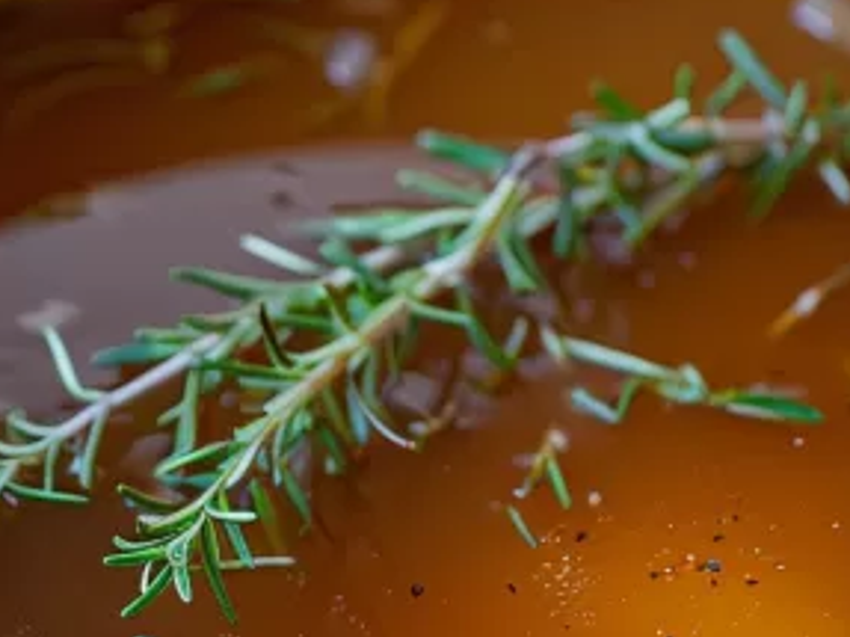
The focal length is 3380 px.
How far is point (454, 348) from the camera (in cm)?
48.0
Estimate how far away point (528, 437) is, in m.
0.467
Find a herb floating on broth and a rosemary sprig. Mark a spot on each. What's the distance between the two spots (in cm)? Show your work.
Herb floating on broth: pixel (407, 291), depth: about 47.3 cm
Rosemary sprig: pixel (667, 386), depth: about 47.1 cm
Difference across the image: about 3.9 cm
Depth difference = 47.3 - 47.1 = 0.2 cm
Straight-line distance = sqrt(difference across the image^2 + depth difference^2) = sqrt(3.9^2 + 0.2^2) = 3.9 cm
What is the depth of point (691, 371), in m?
0.470
